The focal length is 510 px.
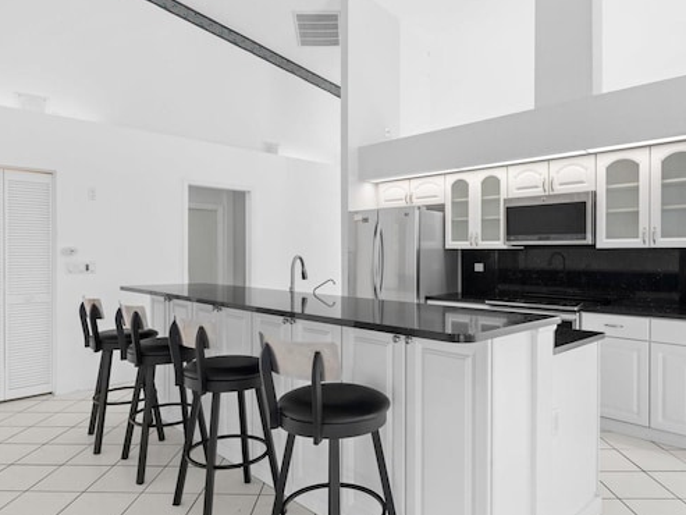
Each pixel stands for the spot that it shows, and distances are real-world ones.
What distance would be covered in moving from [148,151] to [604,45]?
4.82 meters

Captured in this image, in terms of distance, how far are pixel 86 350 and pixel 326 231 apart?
348 centimetres

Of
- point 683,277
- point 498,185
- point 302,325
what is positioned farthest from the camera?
point 498,185

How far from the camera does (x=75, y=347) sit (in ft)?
15.8

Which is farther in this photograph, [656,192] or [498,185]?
[498,185]

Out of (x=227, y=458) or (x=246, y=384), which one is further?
(x=227, y=458)

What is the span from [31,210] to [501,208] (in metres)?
4.29

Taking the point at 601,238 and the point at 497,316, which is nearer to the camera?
the point at 497,316

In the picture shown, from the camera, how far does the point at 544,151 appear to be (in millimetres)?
4113

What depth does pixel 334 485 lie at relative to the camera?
1861mm

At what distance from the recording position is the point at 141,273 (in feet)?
17.3

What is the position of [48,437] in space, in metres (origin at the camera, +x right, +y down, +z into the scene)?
(-2.11, 1.29, 3.68)

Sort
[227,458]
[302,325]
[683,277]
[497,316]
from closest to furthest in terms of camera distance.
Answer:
[497,316], [302,325], [227,458], [683,277]

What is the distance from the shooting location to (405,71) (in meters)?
6.87

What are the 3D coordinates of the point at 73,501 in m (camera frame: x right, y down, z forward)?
(-1.43, 1.29, 2.72)

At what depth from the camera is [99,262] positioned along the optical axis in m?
4.97

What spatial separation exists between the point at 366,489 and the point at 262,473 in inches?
41.3

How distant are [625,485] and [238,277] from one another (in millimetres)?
4812

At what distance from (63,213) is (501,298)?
162 inches

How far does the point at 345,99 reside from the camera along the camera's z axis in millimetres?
5434

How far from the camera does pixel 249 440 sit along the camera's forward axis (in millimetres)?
3050

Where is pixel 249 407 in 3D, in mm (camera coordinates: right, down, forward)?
(-556, 895, 3050)

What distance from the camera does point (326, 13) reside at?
18.7ft
